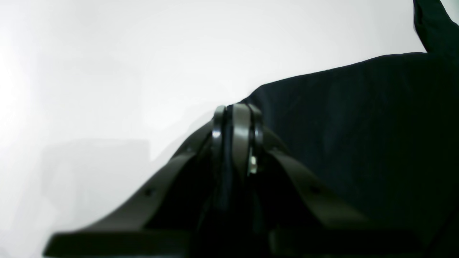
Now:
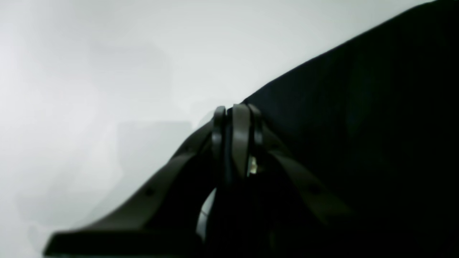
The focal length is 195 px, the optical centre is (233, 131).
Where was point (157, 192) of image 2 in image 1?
on the gripper
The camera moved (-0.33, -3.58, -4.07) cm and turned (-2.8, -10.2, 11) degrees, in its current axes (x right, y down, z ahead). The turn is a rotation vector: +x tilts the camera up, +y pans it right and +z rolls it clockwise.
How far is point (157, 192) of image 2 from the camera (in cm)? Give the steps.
Same point in image 1: it moves with the camera, so can't triangulate
Depth by eye ≈ 6.2 cm
